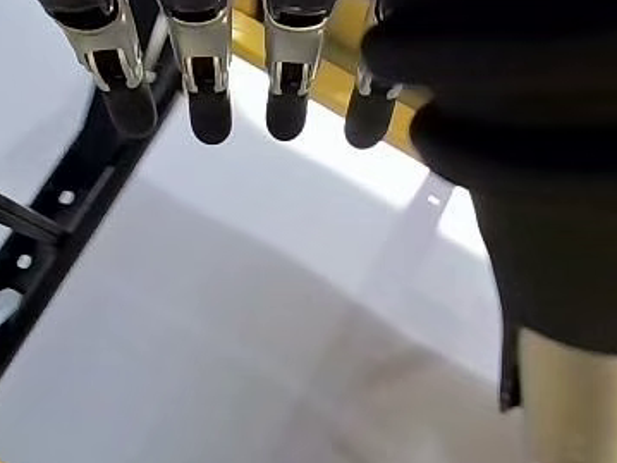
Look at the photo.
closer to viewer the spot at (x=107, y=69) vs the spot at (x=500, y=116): spot at (x=500, y=116)
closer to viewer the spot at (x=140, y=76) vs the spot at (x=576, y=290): spot at (x=576, y=290)
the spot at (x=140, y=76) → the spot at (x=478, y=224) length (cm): 11
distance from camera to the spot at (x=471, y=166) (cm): 7
